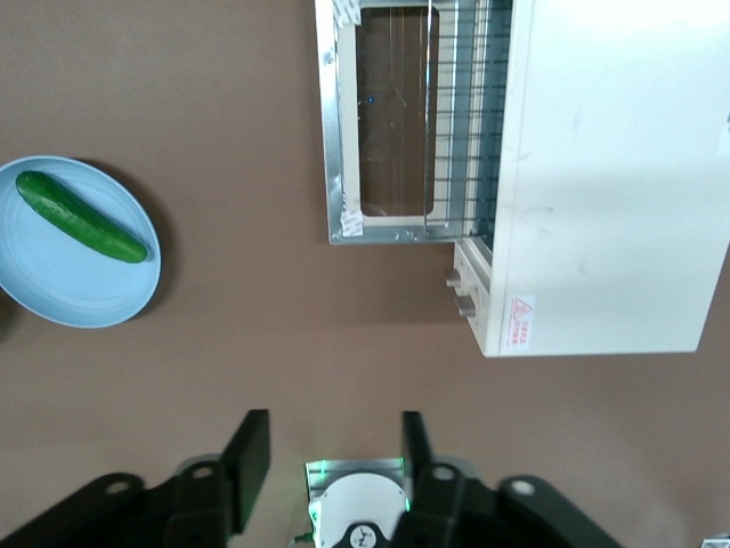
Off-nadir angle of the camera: 22°
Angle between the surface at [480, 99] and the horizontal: 23°
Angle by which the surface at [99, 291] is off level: 1°
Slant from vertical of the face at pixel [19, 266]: 70°
